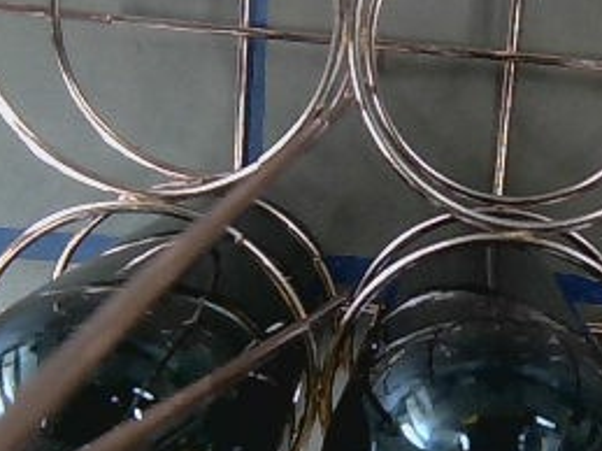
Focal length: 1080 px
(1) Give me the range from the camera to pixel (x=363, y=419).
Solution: 22.1 cm
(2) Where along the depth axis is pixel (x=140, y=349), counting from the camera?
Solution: 22.3 cm
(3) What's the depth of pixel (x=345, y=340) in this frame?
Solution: 29.0 cm
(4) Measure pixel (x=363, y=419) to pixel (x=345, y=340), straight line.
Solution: 7.0 cm
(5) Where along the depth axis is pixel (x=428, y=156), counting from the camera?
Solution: 36.6 cm
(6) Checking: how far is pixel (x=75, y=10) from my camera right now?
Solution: 37.8 cm
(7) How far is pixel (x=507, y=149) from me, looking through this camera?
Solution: 36.3 cm
